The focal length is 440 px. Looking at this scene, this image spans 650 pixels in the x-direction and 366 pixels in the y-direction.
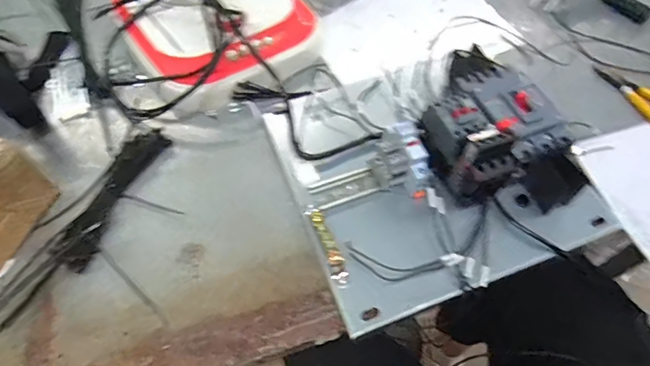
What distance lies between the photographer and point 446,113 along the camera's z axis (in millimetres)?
463

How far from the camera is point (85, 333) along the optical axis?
16.65 inches

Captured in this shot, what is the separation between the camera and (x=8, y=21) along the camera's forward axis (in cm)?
63.8

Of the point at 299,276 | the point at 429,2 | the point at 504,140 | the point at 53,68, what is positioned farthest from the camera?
the point at 429,2

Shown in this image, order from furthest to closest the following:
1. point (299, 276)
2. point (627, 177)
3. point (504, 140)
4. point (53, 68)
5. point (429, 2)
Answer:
point (429, 2), point (53, 68), point (627, 177), point (299, 276), point (504, 140)

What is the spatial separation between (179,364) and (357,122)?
1.075ft

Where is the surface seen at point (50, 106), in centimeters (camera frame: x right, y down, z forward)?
(-36.2, -10.0, 57.6)

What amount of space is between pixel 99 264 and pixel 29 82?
1.012ft

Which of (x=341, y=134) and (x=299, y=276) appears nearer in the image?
(x=299, y=276)

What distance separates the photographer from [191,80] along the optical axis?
54.7cm

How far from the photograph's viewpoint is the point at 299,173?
0.514 meters

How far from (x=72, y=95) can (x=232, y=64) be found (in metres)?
0.219

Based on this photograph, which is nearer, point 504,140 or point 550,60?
point 504,140

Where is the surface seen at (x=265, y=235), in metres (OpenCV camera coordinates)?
(-0.066, 0.058, 0.485)

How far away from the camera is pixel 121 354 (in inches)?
16.33

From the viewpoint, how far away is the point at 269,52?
0.581 meters

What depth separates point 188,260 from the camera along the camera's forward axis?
466 millimetres

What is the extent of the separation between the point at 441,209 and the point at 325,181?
13.3cm

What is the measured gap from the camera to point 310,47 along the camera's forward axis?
0.624 metres

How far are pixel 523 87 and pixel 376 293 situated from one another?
0.296m

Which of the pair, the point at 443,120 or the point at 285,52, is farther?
the point at 285,52

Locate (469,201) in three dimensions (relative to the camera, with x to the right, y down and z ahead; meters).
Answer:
(0.158, 0.021, 0.477)

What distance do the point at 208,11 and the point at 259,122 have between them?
16.2 centimetres
